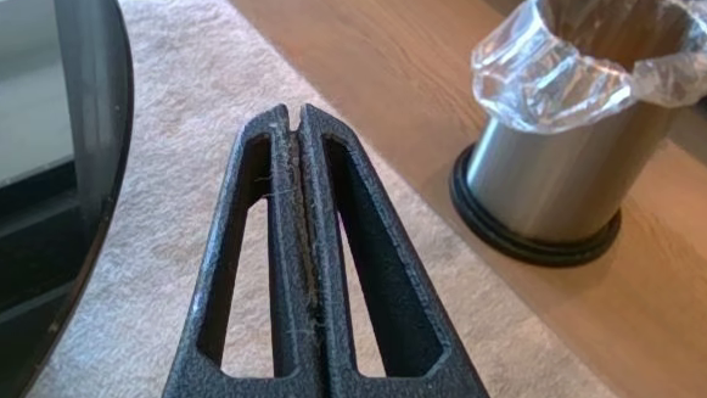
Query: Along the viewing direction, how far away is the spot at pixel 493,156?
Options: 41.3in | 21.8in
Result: 41.3in
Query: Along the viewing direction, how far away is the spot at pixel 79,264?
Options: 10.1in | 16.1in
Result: 16.1in
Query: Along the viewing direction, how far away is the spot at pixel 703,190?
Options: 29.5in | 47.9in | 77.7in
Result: 47.9in
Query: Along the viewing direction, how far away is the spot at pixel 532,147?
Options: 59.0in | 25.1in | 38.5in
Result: 38.5in
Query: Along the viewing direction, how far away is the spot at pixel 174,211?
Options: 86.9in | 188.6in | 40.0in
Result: 40.0in
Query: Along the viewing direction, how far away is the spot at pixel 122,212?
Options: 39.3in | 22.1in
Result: 39.3in
